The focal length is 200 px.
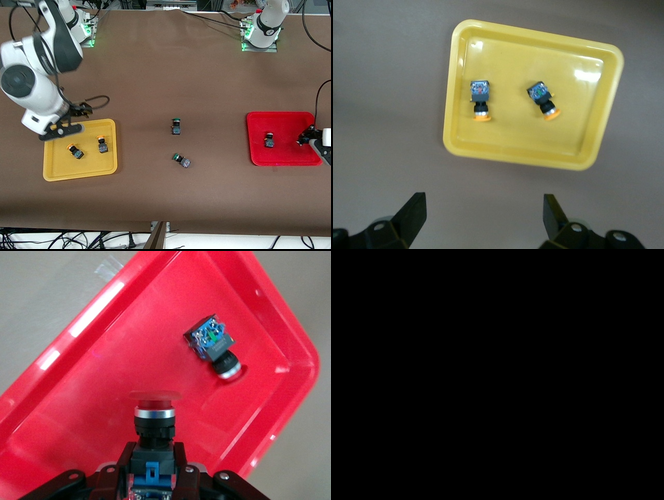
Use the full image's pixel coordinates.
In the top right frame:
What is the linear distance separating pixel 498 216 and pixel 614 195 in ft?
0.971

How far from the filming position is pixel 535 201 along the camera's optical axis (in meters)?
0.491

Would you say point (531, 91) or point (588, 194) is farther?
point (588, 194)

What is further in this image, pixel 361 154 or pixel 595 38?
pixel 361 154

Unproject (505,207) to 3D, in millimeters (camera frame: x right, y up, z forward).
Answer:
(14, -201, 492)

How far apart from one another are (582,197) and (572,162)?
0.113 meters

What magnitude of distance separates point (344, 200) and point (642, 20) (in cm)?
76.4

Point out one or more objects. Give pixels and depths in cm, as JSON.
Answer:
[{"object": "yellow tray", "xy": [514, 156], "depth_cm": 43.9}]

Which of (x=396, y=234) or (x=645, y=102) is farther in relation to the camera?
(x=645, y=102)

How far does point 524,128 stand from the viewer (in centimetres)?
44.5

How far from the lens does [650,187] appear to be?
49.5 centimetres

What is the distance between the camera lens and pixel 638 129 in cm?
45.5

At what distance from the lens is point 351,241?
0.101m

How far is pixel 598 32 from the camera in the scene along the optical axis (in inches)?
15.71

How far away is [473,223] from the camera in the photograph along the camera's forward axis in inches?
19.70

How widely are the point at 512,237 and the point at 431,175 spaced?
264 millimetres

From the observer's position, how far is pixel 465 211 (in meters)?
0.491

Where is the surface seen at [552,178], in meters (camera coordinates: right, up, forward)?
(0.126, -0.127, 0.477)
